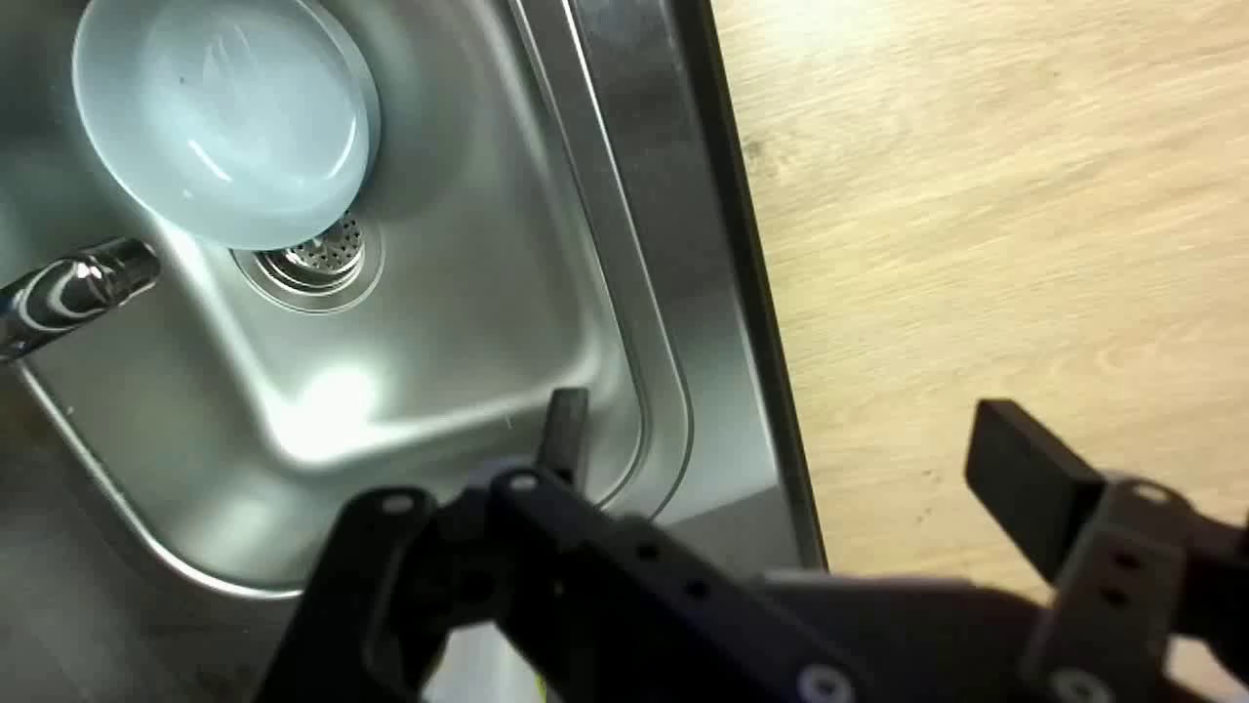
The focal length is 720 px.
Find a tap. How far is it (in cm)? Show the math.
Location: (83, 288)
Endpoints: (54, 261), (85, 323)
Size in pixels = sqrt((85 - 54)**2 + (323 - 261)**2) = 69 px
Physical size ~ 2.6 cm
Distance = focal length * physical size / size in pixels = 720 * 2.6 / 69 = 27.1 cm
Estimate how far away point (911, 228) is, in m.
0.41
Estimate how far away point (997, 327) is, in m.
0.43
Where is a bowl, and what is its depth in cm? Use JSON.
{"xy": [228, 112], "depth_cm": 49.9}
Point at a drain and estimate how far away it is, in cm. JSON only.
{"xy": [332, 254], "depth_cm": 55.5}
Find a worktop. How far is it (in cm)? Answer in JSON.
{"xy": [995, 244], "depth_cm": 41.4}
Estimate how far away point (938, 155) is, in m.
0.40
